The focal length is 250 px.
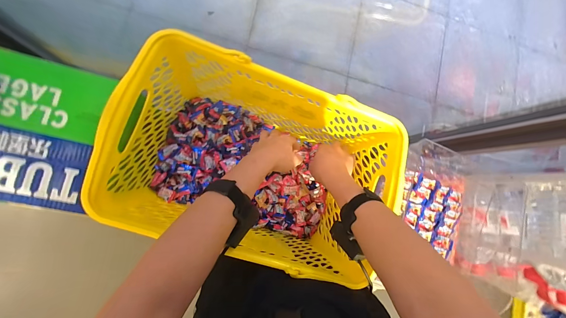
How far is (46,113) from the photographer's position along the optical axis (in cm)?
37.9

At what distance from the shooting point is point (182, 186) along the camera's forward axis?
0.531 m

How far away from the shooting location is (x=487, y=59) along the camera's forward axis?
63.65 inches

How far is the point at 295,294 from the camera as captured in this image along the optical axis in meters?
0.367

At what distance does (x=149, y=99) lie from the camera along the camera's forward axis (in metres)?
0.428

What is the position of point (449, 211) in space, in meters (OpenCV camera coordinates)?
(0.404, 0.127, 0.618)

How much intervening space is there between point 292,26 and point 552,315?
209.8 centimetres

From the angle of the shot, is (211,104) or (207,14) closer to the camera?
(211,104)

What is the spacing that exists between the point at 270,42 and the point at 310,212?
110.1 centimetres

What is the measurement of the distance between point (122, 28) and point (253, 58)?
24.86 inches

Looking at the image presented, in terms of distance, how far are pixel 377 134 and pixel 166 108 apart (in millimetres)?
423

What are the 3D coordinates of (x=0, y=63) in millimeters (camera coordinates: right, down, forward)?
(-400, -136, 361)

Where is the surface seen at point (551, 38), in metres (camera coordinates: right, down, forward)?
(1.804, -0.812, 1.711)

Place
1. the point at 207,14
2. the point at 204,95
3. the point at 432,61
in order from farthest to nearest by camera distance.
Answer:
the point at 432,61
the point at 207,14
the point at 204,95

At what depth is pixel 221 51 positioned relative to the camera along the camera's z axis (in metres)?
0.411

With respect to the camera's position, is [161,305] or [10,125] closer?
[161,305]

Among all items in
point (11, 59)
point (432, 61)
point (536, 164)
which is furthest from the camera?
point (432, 61)

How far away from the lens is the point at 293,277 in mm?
392

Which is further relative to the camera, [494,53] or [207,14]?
[494,53]

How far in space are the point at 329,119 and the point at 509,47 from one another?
75.54 inches

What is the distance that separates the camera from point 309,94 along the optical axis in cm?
45.2

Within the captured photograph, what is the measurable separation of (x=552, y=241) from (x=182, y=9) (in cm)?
171.7

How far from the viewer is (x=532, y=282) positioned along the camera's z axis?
1.112 metres
